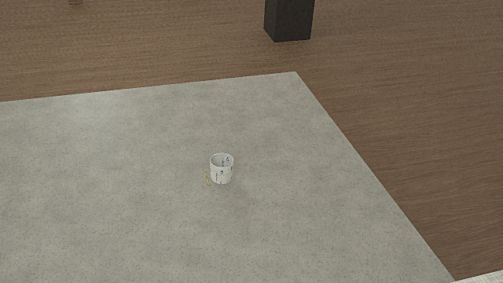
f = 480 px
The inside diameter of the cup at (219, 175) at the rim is 5 cm.
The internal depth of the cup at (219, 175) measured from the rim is 5 cm.
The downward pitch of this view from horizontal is 36°.
